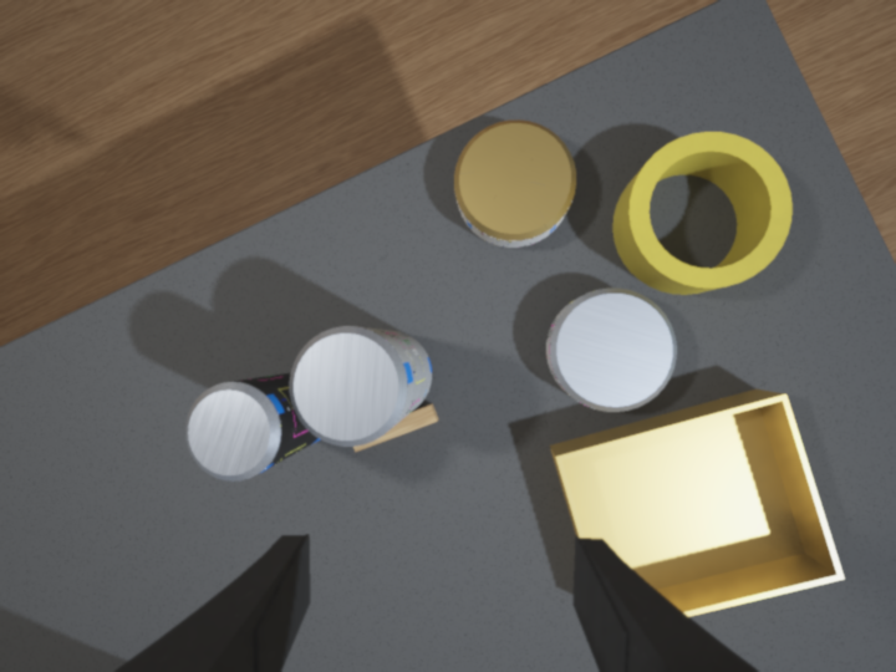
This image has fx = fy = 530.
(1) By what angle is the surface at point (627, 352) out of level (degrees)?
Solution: 0
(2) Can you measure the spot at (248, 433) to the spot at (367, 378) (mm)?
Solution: 68
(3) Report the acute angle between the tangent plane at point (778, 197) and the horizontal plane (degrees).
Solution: 0
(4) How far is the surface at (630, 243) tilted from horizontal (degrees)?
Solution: 89
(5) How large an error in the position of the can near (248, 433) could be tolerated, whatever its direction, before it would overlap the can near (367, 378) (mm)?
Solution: 4
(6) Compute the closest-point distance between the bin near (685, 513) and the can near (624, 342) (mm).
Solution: 15
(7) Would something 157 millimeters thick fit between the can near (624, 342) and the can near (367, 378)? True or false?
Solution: False.
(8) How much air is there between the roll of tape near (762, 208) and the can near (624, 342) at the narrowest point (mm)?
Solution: 14
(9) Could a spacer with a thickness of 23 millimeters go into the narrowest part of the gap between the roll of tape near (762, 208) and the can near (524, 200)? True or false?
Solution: True.
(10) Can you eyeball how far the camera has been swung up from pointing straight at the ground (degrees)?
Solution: 5
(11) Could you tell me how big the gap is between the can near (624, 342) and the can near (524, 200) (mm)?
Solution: 51
